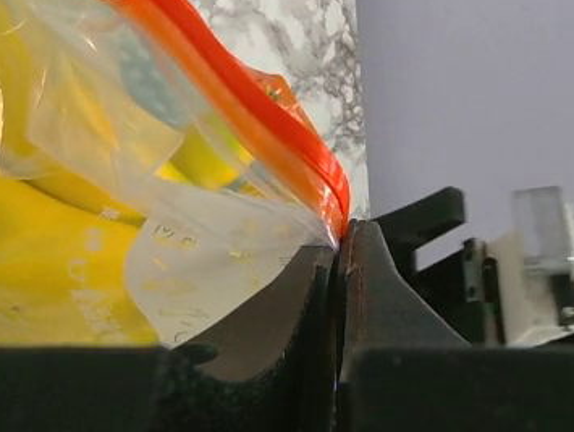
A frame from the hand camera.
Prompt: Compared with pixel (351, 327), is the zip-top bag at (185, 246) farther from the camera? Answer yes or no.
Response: Yes

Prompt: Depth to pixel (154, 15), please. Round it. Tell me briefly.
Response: From the lens, pixel (154, 15) is about 16 cm away.

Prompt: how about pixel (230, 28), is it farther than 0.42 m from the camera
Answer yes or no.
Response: Yes

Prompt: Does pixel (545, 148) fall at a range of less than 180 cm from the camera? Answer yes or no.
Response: Yes

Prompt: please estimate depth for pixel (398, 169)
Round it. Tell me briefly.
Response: Pixel (398, 169) lies at roughly 86 cm from the camera.

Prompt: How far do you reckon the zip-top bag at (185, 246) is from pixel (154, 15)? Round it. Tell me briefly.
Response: distance from the zip-top bag at (185, 246) to pixel (154, 15) is roughly 6 cm

